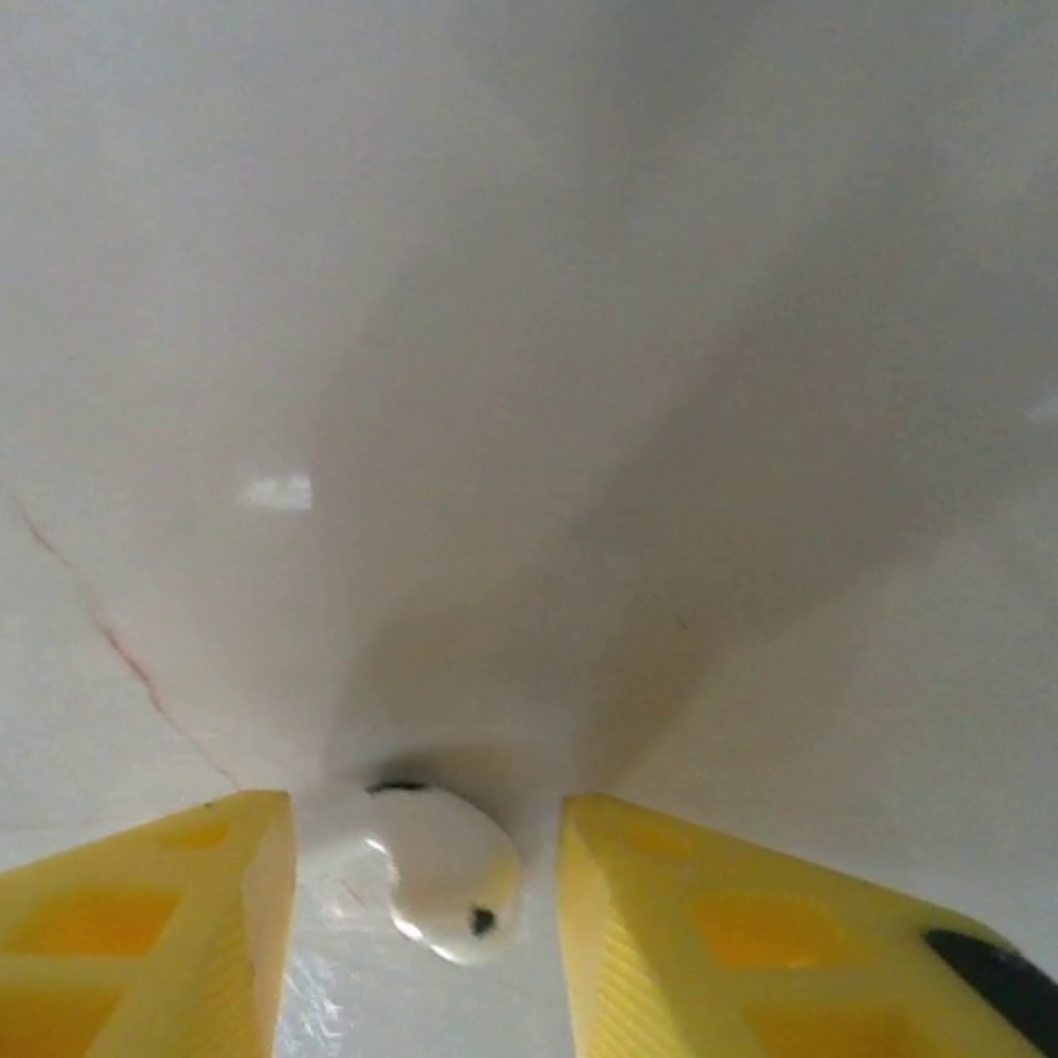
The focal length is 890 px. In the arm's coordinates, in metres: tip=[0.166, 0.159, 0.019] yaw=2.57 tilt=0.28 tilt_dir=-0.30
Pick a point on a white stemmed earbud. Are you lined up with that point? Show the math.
White stemmed earbud: at (455, 867)
Going straight down, the gripper lands at: (426, 834)
Error right in the image: about 0.004 m
Error up in the image: about 0.001 m
Image right, in the arm's axes = (cos(yaw), sin(yaw)) = (cos(2.57), sin(2.57)) = (-0.841, 0.541)
Image up, in the arm's axes = (-sin(yaw), cos(yaw)) = (-0.541, -0.841)
Move = error right * image right + error up * image up = 0.004 * (-0.841, 0.541) + 0.001 * (-0.541, -0.841) = (-0.004, 0.001) m
Goal = tip + move = (0.166, 0.159) + (-0.004, 0.001) = (0.162, 0.160) m
Distance to move = sqrt((-0.004)^2 + 0.001^2) = 0.004 m
Lined up (within 0.02 m)? 0.004 < 0.02, so yes
